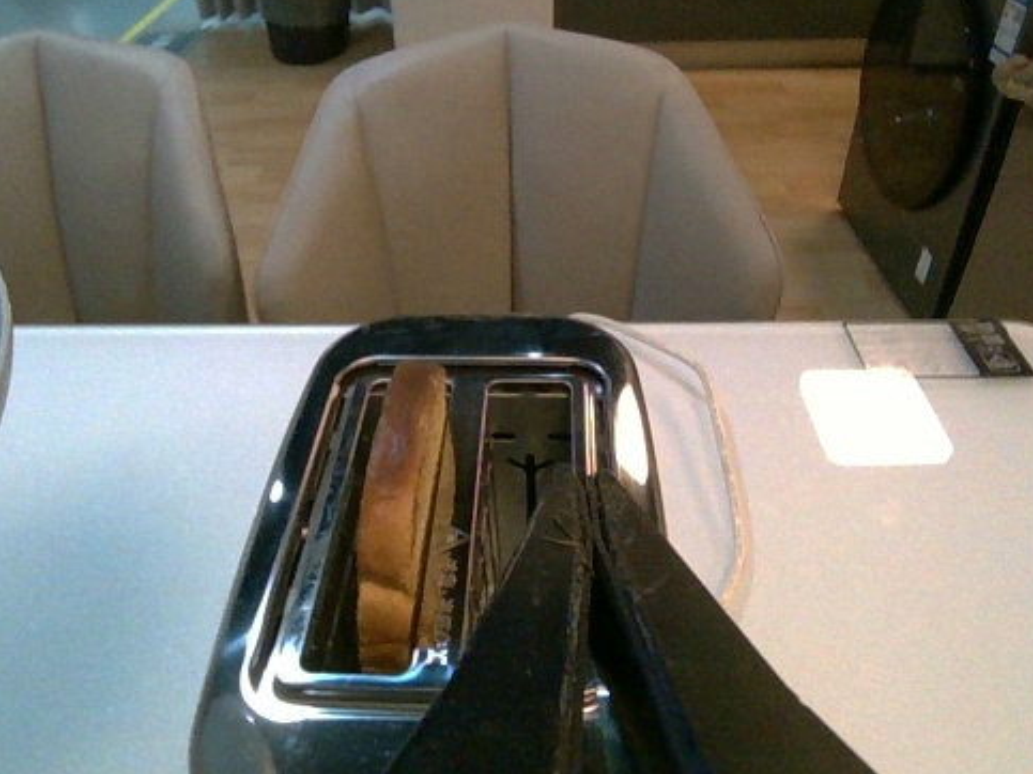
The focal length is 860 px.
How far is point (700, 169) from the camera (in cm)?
82.4
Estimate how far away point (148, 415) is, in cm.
65.8
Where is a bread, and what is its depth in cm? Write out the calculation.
Pixel: (409, 452)
Edge pixels: (368, 670), (426, 362)
Span in the image = √((426 − 368)² + (670 − 362)²) = 313 px
True span ≈ 11.5 cm
Distance from the camera = focal length × true span ÷ span in the image = 860 × 11.5 ÷ 313 = 31.6 cm
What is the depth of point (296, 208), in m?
0.809
